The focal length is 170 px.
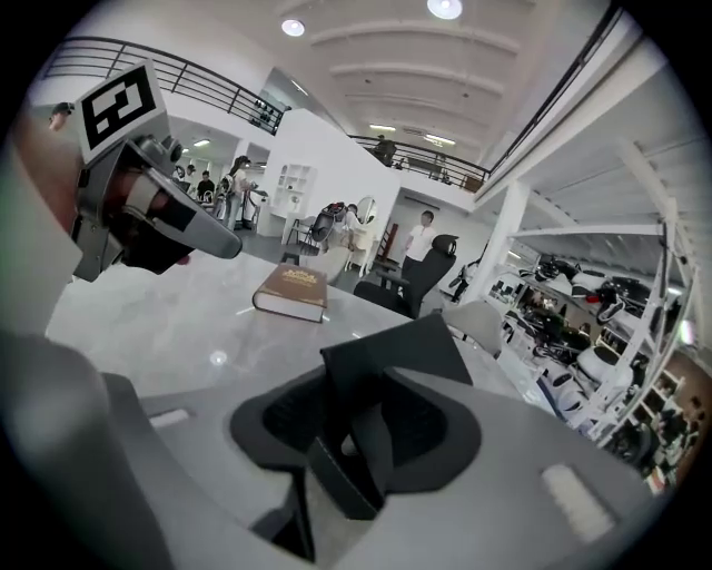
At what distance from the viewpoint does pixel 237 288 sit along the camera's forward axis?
1.270ft

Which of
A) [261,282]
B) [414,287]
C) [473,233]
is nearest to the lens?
[261,282]

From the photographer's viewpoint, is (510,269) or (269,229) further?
(269,229)

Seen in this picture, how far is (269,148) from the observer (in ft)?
12.117

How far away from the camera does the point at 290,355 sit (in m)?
0.271

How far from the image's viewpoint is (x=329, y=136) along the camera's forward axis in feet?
10.280

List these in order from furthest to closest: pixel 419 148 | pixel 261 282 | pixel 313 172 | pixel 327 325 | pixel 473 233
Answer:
pixel 473 233 > pixel 419 148 > pixel 313 172 > pixel 261 282 > pixel 327 325

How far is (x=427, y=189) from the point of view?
13.131ft

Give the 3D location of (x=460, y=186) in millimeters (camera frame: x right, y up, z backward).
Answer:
(2909, 2737, -3898)

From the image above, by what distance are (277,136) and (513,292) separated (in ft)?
31.469

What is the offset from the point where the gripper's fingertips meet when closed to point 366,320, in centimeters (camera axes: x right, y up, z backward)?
(3.5, -5.2, -36.8)

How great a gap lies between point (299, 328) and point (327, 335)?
0.062 m

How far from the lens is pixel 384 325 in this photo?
47.6 cm

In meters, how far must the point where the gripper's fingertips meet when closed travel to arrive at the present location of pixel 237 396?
0.190

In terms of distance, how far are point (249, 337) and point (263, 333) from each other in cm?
2.8

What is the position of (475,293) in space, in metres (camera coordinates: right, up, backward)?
(1.685, -0.138, -2.087)

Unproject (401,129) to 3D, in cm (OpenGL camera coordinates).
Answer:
(190.3, 660.5, -556.8)

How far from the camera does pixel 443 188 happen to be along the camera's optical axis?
385.8cm

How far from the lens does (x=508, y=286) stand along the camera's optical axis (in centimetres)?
547.0

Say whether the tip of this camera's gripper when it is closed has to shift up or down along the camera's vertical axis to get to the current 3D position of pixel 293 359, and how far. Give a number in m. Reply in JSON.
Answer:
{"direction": "down", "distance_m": 0.078}

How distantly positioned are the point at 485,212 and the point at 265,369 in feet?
16.672

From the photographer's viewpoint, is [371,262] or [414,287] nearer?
[414,287]

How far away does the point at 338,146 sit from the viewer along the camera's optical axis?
315.2cm

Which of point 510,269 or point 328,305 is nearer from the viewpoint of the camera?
point 328,305

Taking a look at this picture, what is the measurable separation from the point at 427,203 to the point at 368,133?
4925 millimetres

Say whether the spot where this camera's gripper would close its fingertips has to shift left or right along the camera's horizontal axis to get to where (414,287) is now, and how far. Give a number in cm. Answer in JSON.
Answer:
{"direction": "right", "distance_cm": 48.6}

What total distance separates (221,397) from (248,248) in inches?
129.04
